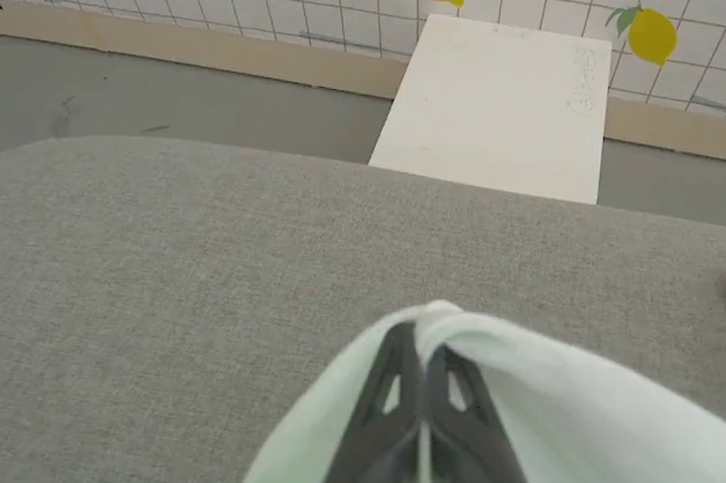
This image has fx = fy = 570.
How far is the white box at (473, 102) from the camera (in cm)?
58.1
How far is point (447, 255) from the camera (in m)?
0.22
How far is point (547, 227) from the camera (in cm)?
23.6
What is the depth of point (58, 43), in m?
0.87
